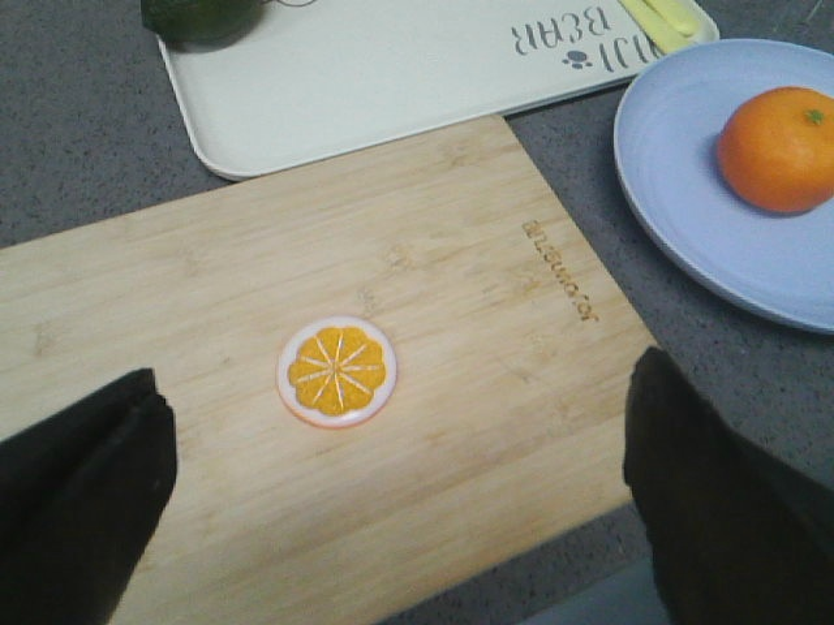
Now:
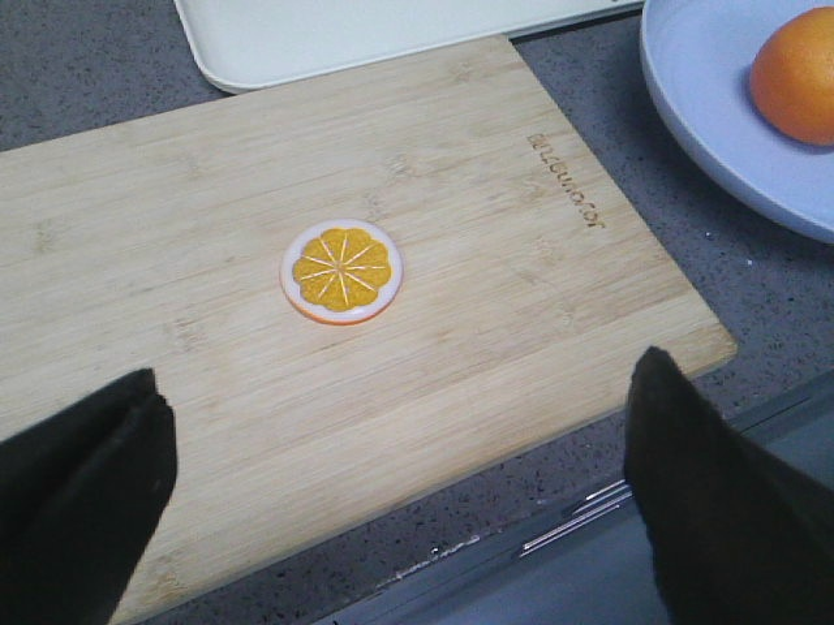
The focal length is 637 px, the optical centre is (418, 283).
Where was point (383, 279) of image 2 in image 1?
[378, 380]
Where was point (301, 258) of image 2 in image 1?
[297, 359]
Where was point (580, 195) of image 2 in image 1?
[574, 287]
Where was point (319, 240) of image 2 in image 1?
[315, 339]
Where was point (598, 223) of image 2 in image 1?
[592, 316]
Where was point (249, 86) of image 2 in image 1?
[247, 173]
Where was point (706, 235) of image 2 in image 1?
[700, 322]
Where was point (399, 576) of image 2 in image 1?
out of view
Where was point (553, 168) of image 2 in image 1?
[547, 258]
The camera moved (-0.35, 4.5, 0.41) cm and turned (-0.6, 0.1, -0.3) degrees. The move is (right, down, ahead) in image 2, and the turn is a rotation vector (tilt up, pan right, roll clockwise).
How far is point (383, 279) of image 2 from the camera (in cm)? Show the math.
In image 1: (378, 380)
Lens distortion: small
Without the rotation = (378, 380) rotated by (0.6, -0.1, 0.3) degrees = (376, 373)
Shift in y = 373 - 279 = 94 px
Pixels from centre = 373 - 283 = 90 px
Depth = (focal length * move down - pixels from centre * move ahead) / shift = (637 * 4.5 - 90 * 0.41) / 94 = (2866.5 - 36.9) / 94 = 2829.6 / 94 = 30.1 cm
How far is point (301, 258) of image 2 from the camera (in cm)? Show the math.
In image 1: (297, 359)
Lens distortion: small
Without the rotation = (297, 359) rotated by (0.6, -0.1, 0.3) degrees = (296, 352)
Shift in y = 352 - 258 = 94 px
Pixels from centre = 352 - 283 = 69 px
Depth = (focal length * move down - pixels from centre * move ahead) / shift = (637 * 4.5 - 69 * 0.41) / 94 = (2866.5 - 28.29) / 94 = 2838.21 / 94 = 30.2 cm
